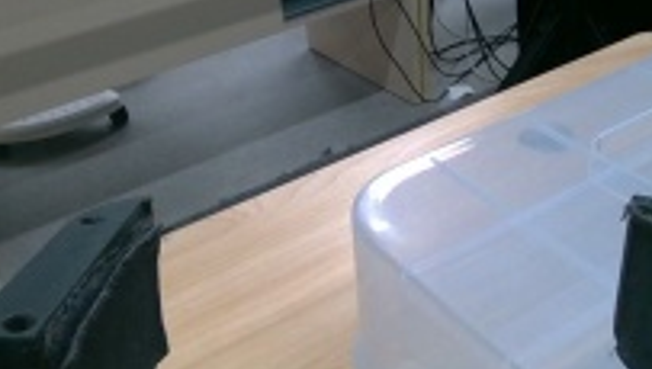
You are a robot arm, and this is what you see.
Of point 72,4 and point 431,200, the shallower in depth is point 431,200.
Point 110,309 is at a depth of 0.08 m.
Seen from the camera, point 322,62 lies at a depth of 2.20 m.
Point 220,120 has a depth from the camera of 1.97 m.
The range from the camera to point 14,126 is 1.82 m.
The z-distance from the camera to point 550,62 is 1.58 m.
